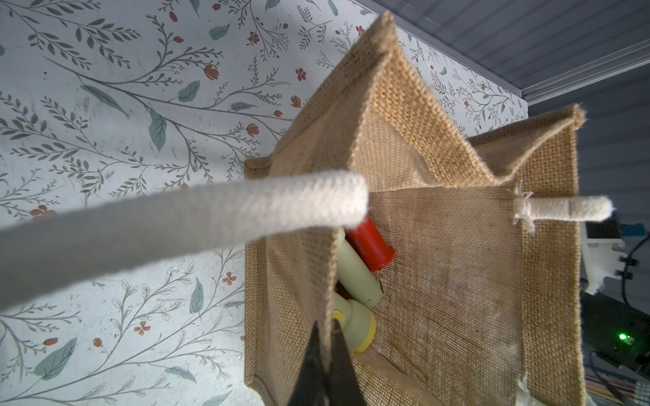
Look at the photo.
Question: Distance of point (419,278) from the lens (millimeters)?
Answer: 248

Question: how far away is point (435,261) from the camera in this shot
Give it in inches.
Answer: 9.2

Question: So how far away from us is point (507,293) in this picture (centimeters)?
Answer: 17.7

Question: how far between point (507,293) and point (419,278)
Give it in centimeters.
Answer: 8.3

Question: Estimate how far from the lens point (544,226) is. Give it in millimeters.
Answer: 157

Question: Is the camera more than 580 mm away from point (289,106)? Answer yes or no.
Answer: no

